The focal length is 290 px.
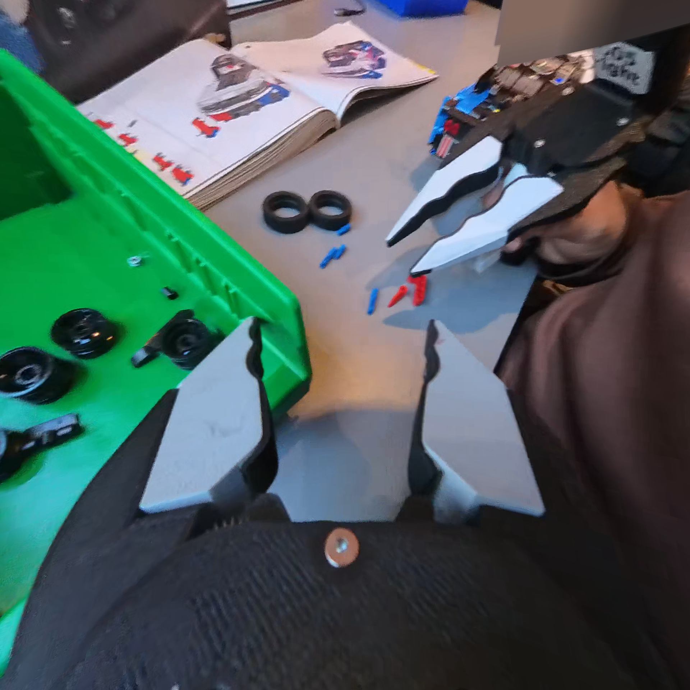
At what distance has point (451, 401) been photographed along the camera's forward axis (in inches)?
3.33

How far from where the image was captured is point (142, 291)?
0.22 m

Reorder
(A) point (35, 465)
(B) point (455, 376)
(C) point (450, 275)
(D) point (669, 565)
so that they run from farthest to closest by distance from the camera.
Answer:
1. (C) point (450, 275)
2. (A) point (35, 465)
3. (D) point (669, 565)
4. (B) point (455, 376)

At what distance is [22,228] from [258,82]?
10.88 inches

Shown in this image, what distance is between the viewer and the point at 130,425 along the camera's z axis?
17.8 cm

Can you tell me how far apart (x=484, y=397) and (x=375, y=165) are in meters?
0.34

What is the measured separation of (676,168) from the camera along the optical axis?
901 millimetres

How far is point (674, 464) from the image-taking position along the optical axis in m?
0.14

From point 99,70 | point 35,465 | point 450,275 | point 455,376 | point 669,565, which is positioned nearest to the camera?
point 455,376

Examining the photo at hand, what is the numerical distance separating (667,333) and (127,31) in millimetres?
542

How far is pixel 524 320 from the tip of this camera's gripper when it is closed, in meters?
0.22

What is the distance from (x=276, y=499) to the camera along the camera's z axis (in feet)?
0.20

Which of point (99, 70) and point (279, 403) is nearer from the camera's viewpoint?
point (279, 403)

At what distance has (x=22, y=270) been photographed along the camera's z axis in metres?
0.21

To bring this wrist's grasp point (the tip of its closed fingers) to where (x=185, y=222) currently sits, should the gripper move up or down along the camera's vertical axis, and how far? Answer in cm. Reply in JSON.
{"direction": "up", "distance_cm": 4.5}

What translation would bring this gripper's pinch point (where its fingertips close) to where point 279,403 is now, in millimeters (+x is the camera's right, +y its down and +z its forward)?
(-35, 46, 2)

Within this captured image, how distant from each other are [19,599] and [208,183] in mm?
296

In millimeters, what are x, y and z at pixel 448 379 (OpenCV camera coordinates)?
(33, 11, 93)

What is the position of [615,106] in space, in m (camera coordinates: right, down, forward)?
(0.168, -0.148, 0.179)

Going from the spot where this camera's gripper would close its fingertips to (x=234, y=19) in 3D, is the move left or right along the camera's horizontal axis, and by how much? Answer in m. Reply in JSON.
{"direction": "left", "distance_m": 0.179}

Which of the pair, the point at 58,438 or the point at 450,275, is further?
the point at 450,275

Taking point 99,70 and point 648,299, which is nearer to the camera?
point 648,299

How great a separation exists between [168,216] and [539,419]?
0.25 m

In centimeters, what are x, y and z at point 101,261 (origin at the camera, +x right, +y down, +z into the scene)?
(-19.1, -6.6, 22.8)

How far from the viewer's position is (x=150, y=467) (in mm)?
66

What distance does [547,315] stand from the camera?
243 mm

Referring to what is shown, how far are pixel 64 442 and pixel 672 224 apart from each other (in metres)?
0.39
